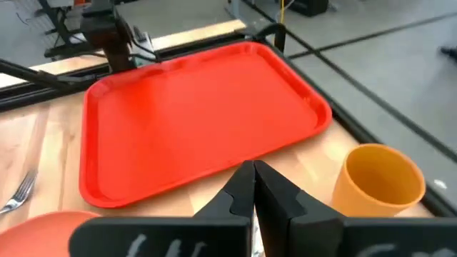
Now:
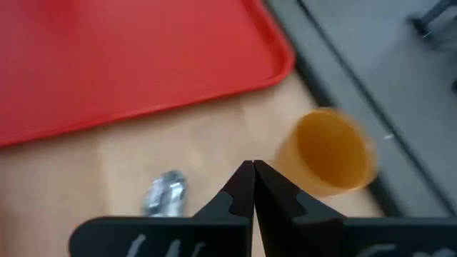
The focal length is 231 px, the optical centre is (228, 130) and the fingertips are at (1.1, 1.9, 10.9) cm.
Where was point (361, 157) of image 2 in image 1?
[412, 177]
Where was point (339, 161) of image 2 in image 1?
[394, 185]
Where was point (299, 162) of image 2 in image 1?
[355, 190]
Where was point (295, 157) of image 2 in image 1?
[351, 186]
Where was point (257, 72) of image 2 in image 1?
[302, 125]
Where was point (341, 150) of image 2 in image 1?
[393, 175]
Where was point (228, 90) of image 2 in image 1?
[283, 142]
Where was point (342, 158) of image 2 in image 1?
[396, 182]
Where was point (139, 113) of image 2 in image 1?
[216, 170]
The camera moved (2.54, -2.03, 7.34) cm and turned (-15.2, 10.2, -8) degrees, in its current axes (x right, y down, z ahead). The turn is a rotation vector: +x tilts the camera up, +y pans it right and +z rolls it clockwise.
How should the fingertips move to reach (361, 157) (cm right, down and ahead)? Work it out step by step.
In image 1: (412, 177)
Lens distortion: small
Without the rotation = (412, 177) rotated by (15.2, -10.2, 8) degrees = (346, 133)
Shift in y = 133 - 157 = -24 px
Pixels from centre = 133 - 130 = 3 px
Depth = (focal length * move down - pixels from centre * move ahead) / shift = (231 * (-2.03) - 3 * 7.34) / (-24) = (-468.93 - 22.02) / (-24) = -490.95 / (-24) = 20.5 cm
Right of the camera = (x - centre x) * depth / focal length = (361 - 228) * 20.5 / 231 = 11.8 cm
Down from the camera = (y - centre y) * depth / focal length = (157 - 130) * 20.5 / 231 = 2.4 cm
From the fingertips = (right, down, depth) - fingertips = (11.8, 2.4, 20.5) - (1.1, 1.9, 10.9) = (10.7, 0.5, 9.6) cm
Is that point where the fingertips would close? no
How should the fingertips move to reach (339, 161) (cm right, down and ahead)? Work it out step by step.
In image 1: (394, 185)
Lens distortion: small
Without the rotation = (394, 185) rotated by (15.2, -10.2, 8) degrees = (330, 137)
Shift in y = 137 - 161 = -24 px
Pixels from centre = 137 - 130 = 7 px
Depth = (focal length * move down - pixels from centre * move ahead) / shift = (231 * (-2.03) - 7 * 7.34) / (-24) = (-468.93 - 51.38) / (-24) = -520.31 / (-24) = 21.7 cm
Right of the camera = (x - centre x) * depth / focal length = (339 - 228) * 21.7 / 231 = 10.4 cm
Down from the camera = (y - centre y) * depth / focal length = (161 - 130) * 21.7 / 231 = 2.9 cm
From the fingertips = (right, down, depth) - fingertips = (10.4, 2.9, 21.7) - (1.1, 1.9, 10.9) = (9.3, 1.0, 10.8) cm
Is that point where the fingertips would close? no
